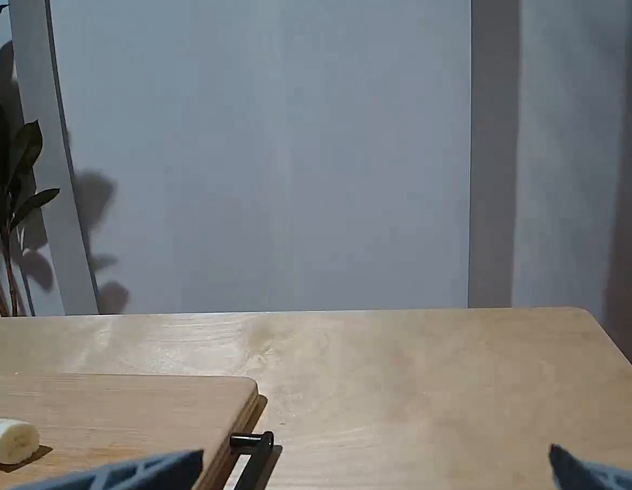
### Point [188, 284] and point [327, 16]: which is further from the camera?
It would be point [188, 284].

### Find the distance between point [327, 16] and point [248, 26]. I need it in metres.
I get 0.31 m.

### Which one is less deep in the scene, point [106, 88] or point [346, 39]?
It's point [346, 39].

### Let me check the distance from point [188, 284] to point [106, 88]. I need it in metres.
Approximately 0.68 m.

